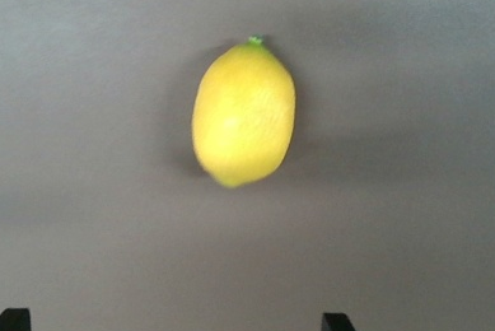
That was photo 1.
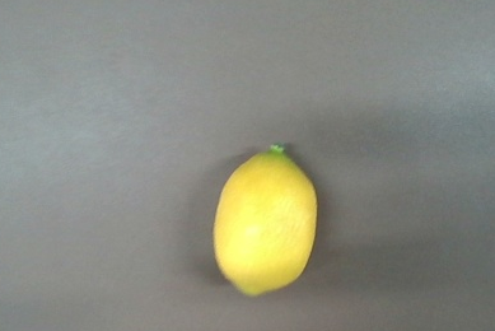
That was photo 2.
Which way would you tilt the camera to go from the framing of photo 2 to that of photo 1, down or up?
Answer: Down.
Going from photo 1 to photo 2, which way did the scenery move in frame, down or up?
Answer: Down.
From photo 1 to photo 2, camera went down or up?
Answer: Up.
